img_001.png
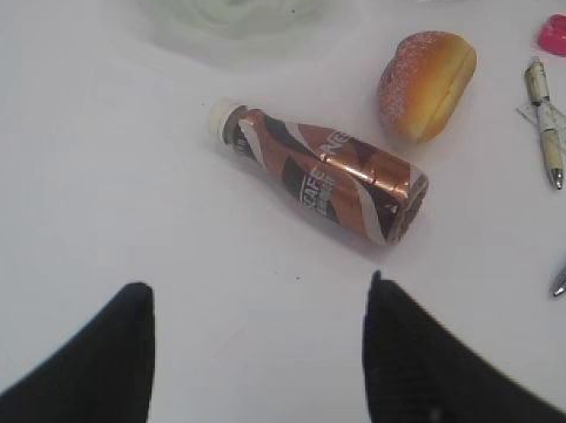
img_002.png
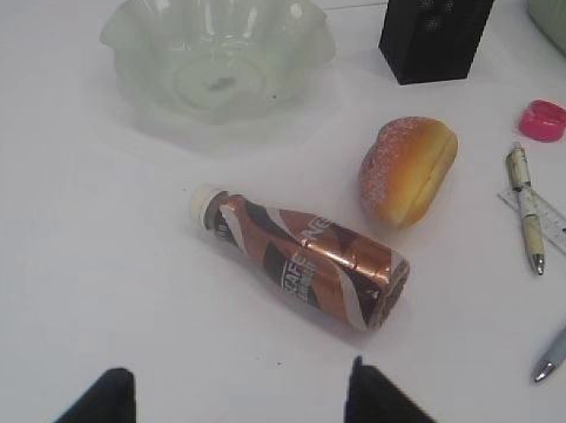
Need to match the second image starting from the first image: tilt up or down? up
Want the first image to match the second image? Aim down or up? up
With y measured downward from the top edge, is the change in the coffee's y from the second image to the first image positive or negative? negative
